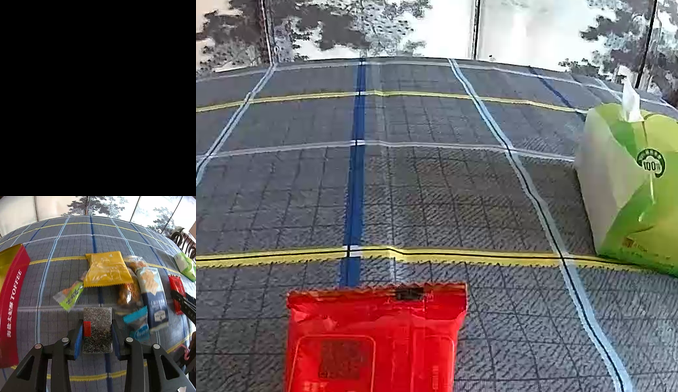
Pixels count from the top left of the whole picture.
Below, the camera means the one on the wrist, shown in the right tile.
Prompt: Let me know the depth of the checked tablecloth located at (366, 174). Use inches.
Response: 9.3 in

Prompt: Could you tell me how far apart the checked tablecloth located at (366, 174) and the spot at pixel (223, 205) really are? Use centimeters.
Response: 8.4 cm

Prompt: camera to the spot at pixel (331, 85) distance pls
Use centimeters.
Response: 37.3 cm

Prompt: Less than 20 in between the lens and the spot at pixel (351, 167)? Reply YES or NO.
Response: YES

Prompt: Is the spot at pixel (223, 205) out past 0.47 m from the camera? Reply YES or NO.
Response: NO

